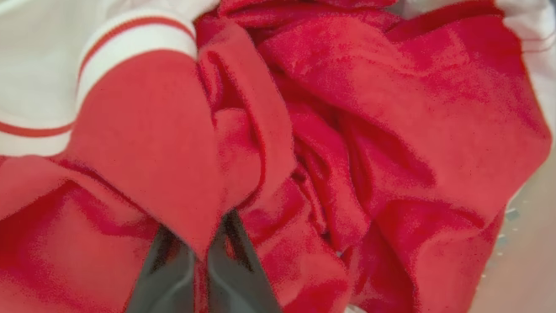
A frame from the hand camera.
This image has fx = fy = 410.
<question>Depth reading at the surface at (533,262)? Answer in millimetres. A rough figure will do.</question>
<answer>Approximately 183 mm.</answer>
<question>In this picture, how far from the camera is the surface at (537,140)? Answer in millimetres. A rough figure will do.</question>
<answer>Approximately 170 mm.</answer>
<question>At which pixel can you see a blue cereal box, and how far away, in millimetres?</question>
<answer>I can't find the blue cereal box in this picture.</answer>
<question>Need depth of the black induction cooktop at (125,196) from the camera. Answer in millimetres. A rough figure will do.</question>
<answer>I'd need a view that shows the black induction cooktop, and this one doesn't.</answer>
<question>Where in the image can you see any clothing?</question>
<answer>(366,110)</answer>
